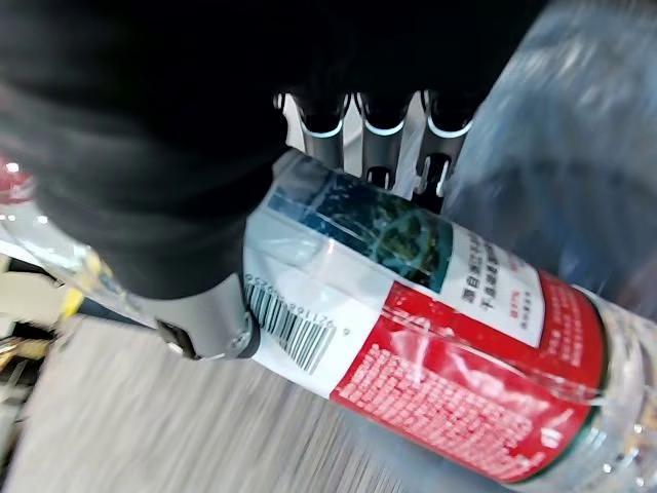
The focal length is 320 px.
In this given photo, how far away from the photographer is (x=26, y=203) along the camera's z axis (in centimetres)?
9.1

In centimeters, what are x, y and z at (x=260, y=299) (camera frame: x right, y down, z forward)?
(-1.5, 1.0, 9.1)

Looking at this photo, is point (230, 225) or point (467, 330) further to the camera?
point (467, 330)

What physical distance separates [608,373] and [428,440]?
0.157 ft

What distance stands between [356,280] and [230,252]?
0.03 meters

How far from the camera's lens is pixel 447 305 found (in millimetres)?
84

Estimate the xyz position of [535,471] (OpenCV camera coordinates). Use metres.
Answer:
(0.056, 0.053, 0.082)

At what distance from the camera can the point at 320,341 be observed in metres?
0.09

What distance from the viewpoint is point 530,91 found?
19.1cm

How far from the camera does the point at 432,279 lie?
86mm

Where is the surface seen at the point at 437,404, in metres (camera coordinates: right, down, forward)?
(0.032, 0.037, 0.085)

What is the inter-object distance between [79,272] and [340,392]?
83 millimetres

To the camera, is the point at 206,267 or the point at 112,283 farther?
the point at 112,283

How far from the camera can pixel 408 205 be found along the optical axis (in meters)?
0.10

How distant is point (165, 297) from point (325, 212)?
0.04 meters

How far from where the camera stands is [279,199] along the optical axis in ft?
0.30

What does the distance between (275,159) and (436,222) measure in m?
0.06

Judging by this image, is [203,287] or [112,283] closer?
[203,287]

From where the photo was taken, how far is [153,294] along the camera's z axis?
0.219 feet

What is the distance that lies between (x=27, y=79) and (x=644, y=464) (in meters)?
0.14

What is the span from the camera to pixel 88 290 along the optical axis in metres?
0.11
